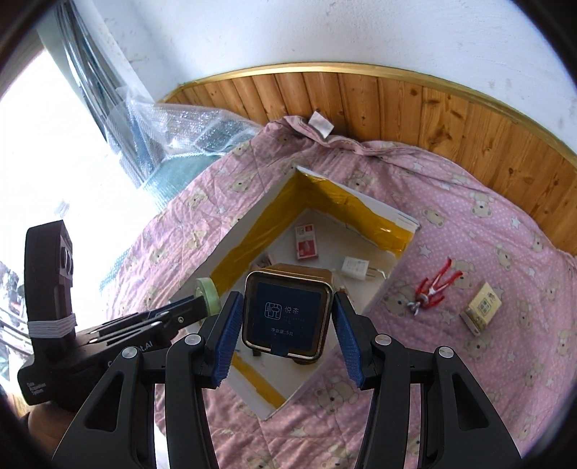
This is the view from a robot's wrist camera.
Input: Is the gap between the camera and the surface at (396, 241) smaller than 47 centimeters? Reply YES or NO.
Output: YES.
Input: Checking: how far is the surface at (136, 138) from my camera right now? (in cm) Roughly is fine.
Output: 81
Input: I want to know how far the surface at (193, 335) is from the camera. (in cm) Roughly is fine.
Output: 8
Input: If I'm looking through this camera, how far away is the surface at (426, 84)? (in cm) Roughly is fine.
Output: 26
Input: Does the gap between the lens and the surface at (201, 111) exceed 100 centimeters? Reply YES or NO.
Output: NO.
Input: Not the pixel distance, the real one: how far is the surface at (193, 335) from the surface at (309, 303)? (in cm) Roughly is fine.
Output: 6
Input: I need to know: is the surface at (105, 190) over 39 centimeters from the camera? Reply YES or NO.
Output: YES.
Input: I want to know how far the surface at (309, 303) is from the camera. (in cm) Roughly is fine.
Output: 11
